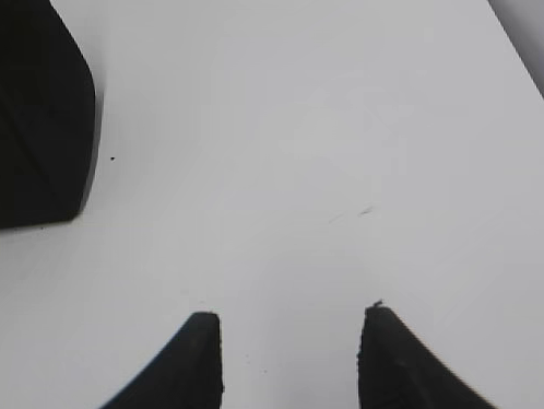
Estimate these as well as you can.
The end effector reaches the bag located at (10, 121) with its fingertips after moving 14.6 cm left, 1.3 cm up and 19.3 cm forward.
